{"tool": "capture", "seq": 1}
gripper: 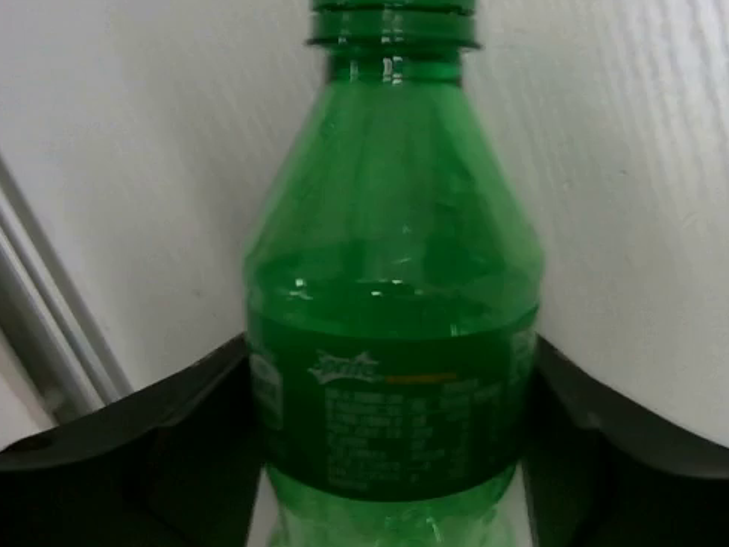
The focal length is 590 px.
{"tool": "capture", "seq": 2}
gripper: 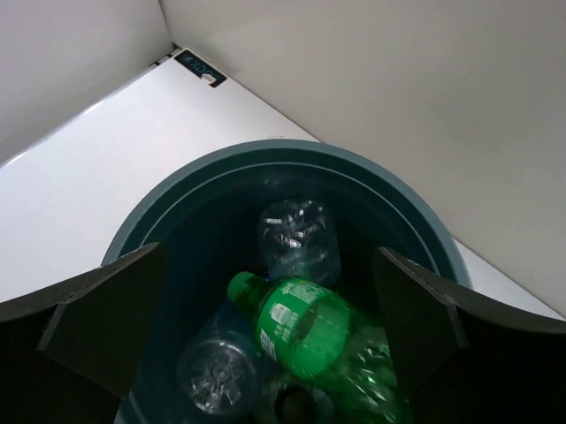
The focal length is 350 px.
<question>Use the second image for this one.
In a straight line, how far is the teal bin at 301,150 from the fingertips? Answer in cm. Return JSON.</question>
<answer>{"value_cm": 12.3}</answer>
